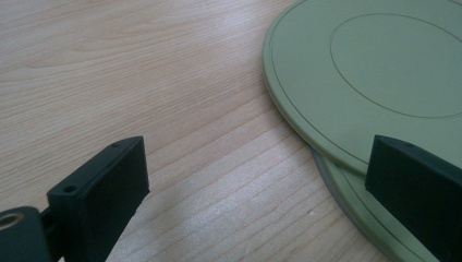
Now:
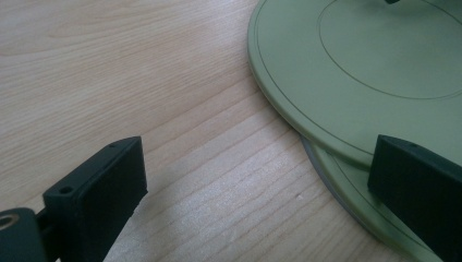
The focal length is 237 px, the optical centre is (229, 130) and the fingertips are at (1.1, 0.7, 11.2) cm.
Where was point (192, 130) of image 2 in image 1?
[209, 144]
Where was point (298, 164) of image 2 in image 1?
[310, 180]
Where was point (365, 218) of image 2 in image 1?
[372, 232]
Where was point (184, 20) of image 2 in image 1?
[202, 37]
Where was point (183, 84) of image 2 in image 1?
[200, 100]
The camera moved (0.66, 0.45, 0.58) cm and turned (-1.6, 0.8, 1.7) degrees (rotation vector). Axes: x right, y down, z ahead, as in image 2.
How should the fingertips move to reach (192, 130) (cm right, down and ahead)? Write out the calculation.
Same point in image 1: (209, 144)
Lens distortion: small
Corrected for the turn = (209, 144) rotated by (1.6, -0.8, -1.7) degrees = (206, 138)
Parallax in x = 206 - 192 = 14 px
Pixels from centre = 206 - 229 = -23 px
Depth = (focal length * move right - pixels from centre * move ahead) / parallax = (237 * 0.66 - (-23) * 0.58) / 14 = (156.42 - (-13.34)) / 14 = 169.76 / 14 = 12.1 cm
Right of the camera = (x - centre x) * depth / focal length = (192 - 229) * 12.1 / 237 = -1.9 cm
Down from the camera = (y - centre y) * depth / focal length = (130 - 130) * 12.1 / 237 = 0.0 cm
From the fingertips = (right, down, depth) - fingertips = (-1.9, 0.0, 12.1) - (1.1, 0.7, 11.2) = (-3.0, -0.7, 0.9) cm
Between the fingers? maybe
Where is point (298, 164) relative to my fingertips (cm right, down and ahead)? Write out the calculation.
Same point in image 1: (310, 180)
Lens distortion: small
Corrected for the turn = (310, 180) rotated by (1.6, -0.8, -1.7) degrees = (307, 171)
Parallax in x = 307 - 298 = 9 px, too small to triangulate
Depth ≈ 11.4 cm
Right of the camera = (x - centre x) * depth / focal length = (298 - 229) * 11.4 / 237 = 3.3 cm
Down from the camera = (y - centre y) * depth / focal length = (164 - 130) * 11.4 / 237 = 1.6 cm
From the fingertips = (right, down, depth) - fingertips = (3.3, 1.6, 11.4) - (1.1, 0.7, 11.2) = (2.2, 0.9, 0.2) cm
Between the fingers? maybe
